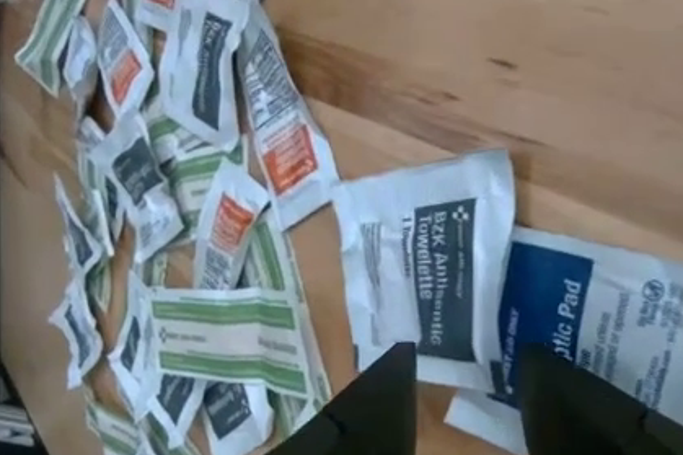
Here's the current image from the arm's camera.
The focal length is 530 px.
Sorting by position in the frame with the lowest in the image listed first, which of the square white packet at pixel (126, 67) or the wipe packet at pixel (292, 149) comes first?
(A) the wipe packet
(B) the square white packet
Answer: A
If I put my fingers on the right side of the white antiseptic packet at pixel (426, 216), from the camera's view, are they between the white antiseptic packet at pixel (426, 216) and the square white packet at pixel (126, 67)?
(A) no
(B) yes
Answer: A
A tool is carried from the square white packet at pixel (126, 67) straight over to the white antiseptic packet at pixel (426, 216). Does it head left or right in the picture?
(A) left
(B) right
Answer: B
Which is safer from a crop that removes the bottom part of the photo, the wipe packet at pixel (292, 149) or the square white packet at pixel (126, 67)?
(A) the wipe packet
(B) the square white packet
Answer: B
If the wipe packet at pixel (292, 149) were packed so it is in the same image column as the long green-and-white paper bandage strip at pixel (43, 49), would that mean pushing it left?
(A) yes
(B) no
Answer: A
